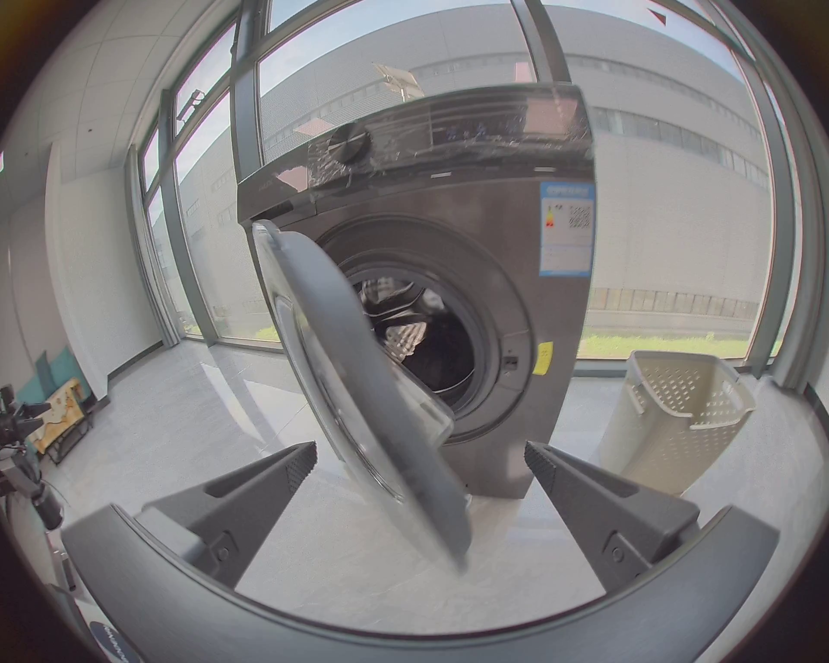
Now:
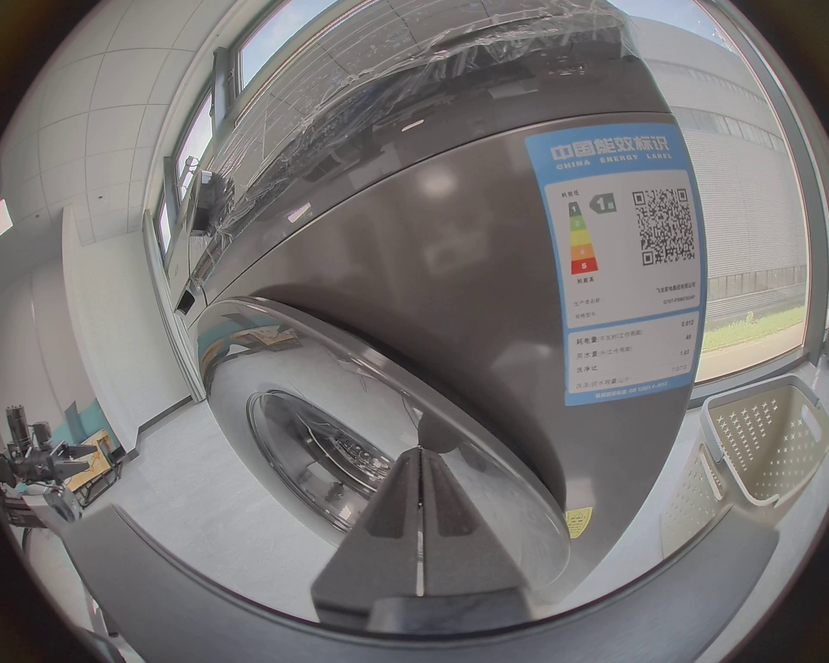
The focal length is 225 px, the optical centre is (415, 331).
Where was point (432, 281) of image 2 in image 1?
[501, 220]
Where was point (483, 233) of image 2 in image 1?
[522, 209]
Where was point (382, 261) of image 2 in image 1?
[484, 209]
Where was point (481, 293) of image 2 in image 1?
[517, 228]
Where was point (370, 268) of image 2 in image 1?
[478, 211]
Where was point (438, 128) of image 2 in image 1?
[516, 171]
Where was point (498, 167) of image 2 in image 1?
[531, 190]
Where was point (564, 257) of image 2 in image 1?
[545, 221]
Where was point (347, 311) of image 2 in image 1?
[460, 226]
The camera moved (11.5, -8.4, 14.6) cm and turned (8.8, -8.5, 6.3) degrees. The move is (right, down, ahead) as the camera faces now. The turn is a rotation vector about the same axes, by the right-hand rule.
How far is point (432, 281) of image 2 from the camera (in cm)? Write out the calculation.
In image 1: (501, 220)
Lens distortion: too large to triangulate
Depth by eye ~ 8.9 cm
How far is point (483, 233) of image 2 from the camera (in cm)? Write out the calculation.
In image 1: (522, 209)
Lens distortion: too large to triangulate
Depth by eye ~ 7.5 cm
